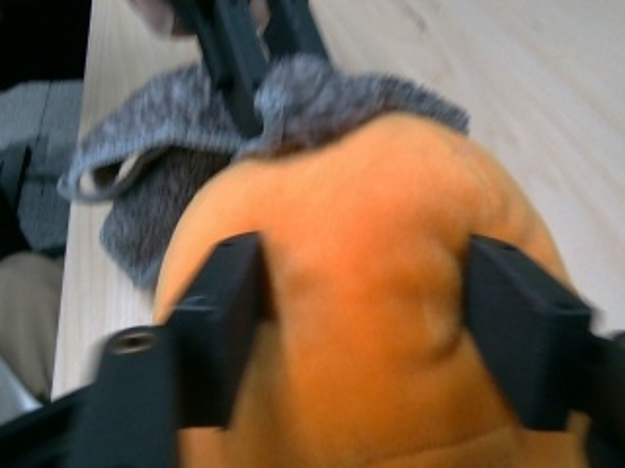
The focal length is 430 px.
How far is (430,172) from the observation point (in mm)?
111

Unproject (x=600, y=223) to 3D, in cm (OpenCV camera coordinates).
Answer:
(14.4, -0.5, 20.9)

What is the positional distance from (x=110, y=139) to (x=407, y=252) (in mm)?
103

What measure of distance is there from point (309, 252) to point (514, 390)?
1.85 inches

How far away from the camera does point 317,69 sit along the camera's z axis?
11.9cm

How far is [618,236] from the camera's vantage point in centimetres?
20.3

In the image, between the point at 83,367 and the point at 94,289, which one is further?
the point at 94,289

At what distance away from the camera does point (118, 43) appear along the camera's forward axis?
352mm

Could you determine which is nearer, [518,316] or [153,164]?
[518,316]

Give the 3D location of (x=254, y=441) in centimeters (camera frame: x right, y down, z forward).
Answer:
(-1.1, 4.1, 8.3)

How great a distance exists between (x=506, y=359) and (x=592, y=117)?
9.60 inches

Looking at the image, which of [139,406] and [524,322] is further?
[524,322]

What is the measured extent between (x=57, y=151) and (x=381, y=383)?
1493 millimetres

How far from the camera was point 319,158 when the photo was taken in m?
0.115

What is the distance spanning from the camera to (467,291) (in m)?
0.092

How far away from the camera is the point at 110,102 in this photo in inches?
11.91

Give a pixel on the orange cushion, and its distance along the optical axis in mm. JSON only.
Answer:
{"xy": [366, 293], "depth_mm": 87}

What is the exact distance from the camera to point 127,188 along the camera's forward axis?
16.7 centimetres
